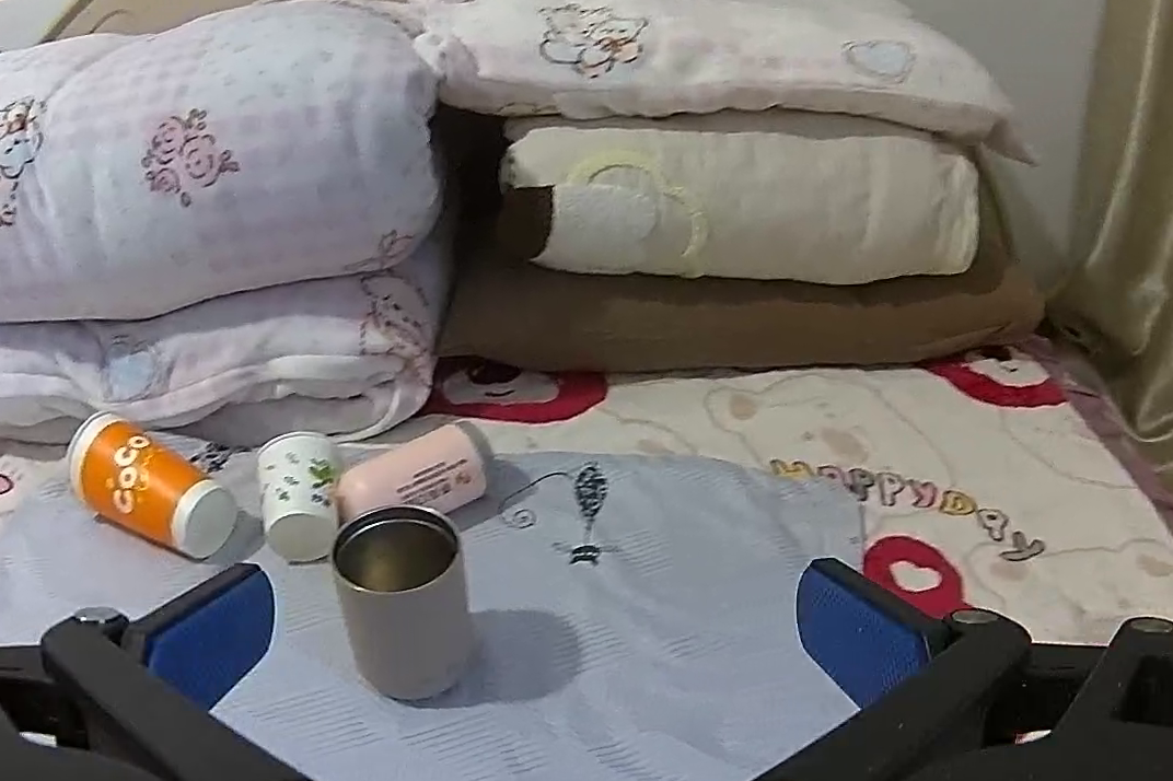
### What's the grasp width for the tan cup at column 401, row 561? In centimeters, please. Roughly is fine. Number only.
7

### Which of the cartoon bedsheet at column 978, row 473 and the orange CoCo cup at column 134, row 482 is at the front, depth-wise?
orange CoCo cup

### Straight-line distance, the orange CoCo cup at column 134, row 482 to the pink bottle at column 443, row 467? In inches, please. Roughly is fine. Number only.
9

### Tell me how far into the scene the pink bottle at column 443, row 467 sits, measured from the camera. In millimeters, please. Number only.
599

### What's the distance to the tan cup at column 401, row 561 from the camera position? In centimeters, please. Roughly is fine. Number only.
47

